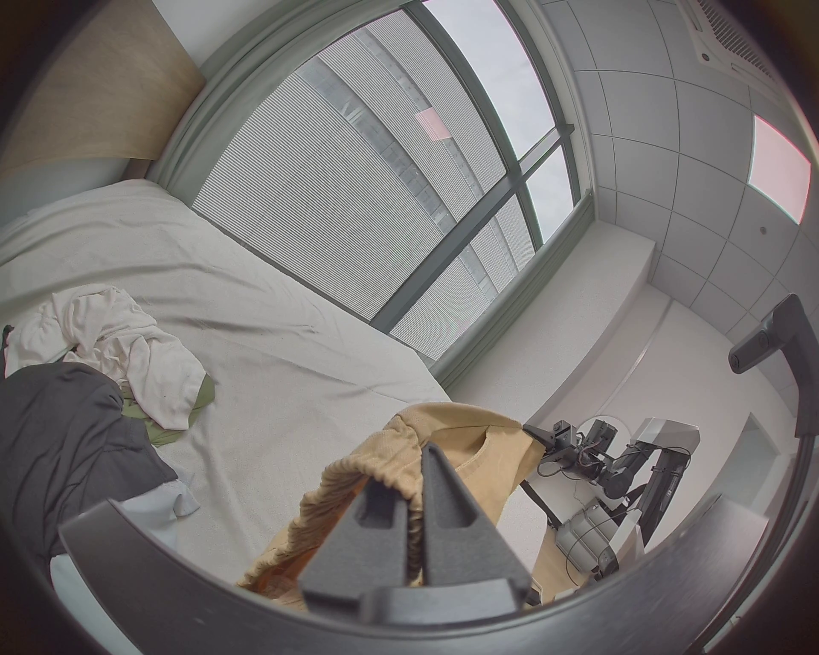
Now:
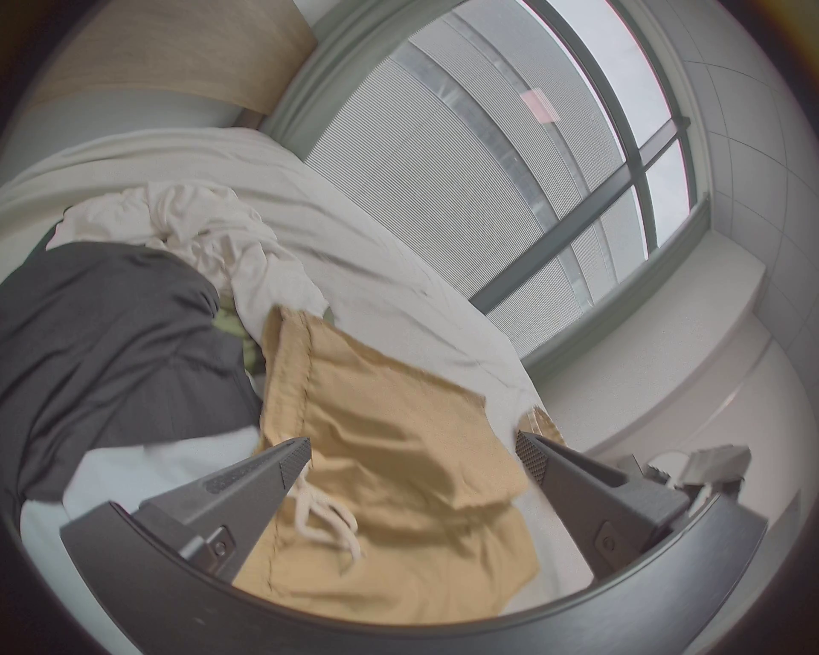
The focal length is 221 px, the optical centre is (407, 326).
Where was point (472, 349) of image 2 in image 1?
[363, 375]
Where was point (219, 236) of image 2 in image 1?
[111, 339]
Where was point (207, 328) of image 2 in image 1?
[120, 419]
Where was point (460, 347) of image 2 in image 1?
[347, 377]
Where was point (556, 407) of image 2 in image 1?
[472, 402]
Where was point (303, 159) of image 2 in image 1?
[191, 203]
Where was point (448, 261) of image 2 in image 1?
[343, 288]
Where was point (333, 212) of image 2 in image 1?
[215, 266]
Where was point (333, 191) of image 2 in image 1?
[219, 238]
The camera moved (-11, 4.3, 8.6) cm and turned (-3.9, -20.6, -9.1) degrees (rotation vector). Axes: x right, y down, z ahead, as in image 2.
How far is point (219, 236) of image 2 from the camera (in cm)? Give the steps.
Match in image 1: (111, 339)
Lens distortion: too large to triangulate
Depth ≈ 17.8 cm
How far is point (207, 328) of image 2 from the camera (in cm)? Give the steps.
Match in image 1: (120, 419)
Lens distortion: too large to triangulate
Depth ≈ 14.1 cm
